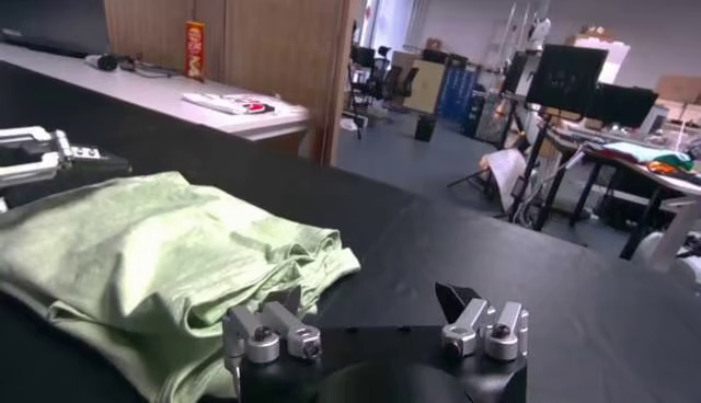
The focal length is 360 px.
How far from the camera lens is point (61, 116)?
689 millimetres

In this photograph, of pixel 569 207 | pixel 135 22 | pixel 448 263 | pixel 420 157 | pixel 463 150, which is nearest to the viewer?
pixel 448 263

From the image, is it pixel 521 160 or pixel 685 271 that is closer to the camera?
pixel 685 271

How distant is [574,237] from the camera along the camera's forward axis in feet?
9.170

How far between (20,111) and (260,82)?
1.011m

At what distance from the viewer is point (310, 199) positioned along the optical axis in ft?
1.790

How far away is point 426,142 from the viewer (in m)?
5.115

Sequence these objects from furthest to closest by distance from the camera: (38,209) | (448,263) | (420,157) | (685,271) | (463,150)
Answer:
1. (463,150)
2. (420,157)
3. (685,271)
4. (448,263)
5. (38,209)

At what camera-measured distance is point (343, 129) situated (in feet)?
16.035

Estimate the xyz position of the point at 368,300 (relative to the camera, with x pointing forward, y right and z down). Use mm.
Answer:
(353, 16, 91)

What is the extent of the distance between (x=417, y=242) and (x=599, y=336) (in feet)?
0.724

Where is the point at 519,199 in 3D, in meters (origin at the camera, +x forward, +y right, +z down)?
(2.185, 1.016, -0.046)

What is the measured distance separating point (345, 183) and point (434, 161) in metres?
3.798

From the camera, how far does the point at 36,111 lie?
686 mm

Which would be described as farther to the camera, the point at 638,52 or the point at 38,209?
the point at 638,52

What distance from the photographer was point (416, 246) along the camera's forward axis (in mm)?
474

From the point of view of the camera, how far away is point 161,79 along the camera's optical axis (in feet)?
4.196

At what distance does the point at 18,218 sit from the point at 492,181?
11.403 ft

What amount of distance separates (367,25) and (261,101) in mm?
6139

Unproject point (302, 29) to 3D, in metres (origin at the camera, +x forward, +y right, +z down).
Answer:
(1.469, -0.202, -0.729)

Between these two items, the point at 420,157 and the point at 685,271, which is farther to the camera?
the point at 420,157

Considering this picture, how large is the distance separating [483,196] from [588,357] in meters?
3.184

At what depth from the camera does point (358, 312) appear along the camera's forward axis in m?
0.335
